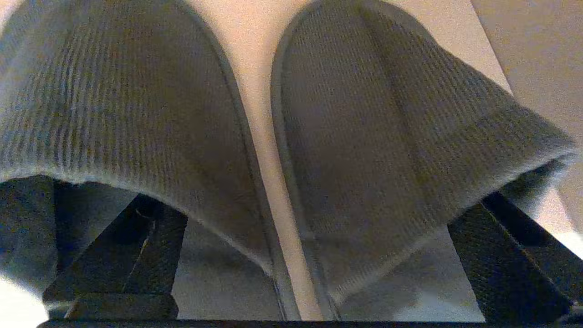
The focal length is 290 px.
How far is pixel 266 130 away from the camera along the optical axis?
16.2cm

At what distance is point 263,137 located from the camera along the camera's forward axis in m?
0.161

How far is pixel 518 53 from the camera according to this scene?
24.4 cm
